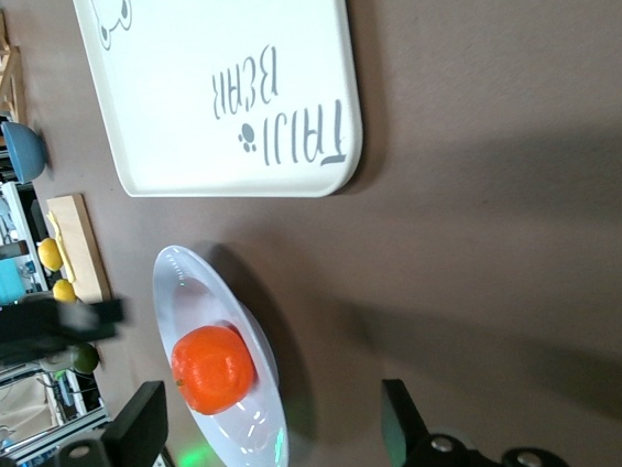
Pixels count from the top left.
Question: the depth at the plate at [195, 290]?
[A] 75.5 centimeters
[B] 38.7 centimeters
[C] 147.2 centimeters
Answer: [B]

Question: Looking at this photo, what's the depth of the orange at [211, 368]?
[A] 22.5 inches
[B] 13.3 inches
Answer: [B]

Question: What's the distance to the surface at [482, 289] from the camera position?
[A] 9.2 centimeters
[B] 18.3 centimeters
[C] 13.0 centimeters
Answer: [B]

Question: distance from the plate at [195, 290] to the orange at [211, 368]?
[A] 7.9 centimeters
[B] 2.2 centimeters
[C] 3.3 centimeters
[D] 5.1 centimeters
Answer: [A]

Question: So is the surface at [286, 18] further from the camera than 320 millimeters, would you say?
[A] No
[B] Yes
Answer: [A]

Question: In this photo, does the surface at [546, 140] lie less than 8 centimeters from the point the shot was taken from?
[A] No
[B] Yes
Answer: [A]

